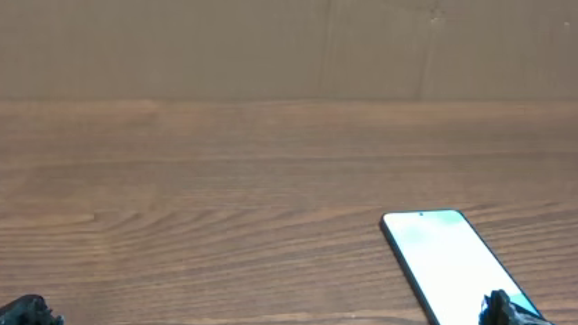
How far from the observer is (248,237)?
0.373m

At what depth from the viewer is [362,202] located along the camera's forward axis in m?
0.427

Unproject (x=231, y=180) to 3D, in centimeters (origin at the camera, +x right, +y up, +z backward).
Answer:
(-5.7, -1.8, -44.6)

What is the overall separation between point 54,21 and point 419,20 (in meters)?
0.470

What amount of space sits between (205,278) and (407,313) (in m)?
0.146

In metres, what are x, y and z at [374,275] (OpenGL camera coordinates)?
(0.064, -0.086, -0.345)

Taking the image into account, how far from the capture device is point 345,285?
13.17 inches

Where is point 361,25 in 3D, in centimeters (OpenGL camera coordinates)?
(9.6, 18.2, -60.0)

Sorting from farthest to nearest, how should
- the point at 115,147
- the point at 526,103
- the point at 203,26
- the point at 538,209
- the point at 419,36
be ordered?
the point at 526,103 > the point at 419,36 > the point at 203,26 > the point at 115,147 > the point at 538,209

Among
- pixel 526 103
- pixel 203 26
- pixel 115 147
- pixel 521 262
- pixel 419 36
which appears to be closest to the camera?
pixel 521 262

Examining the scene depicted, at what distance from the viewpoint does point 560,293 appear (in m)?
0.342

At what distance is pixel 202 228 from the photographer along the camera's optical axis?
0.378 m

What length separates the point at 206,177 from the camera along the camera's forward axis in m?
0.446

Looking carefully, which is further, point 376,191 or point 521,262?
point 376,191

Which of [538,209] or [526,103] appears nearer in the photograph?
[538,209]

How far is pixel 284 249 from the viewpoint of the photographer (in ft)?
1.196

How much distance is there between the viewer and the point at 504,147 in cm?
54.2

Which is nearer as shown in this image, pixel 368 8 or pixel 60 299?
pixel 60 299

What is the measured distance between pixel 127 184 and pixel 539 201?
0.402m

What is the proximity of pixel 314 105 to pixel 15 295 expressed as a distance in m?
0.420

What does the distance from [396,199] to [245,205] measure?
0.144m

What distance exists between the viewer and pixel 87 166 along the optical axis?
0.450 meters

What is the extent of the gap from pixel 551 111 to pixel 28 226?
667mm
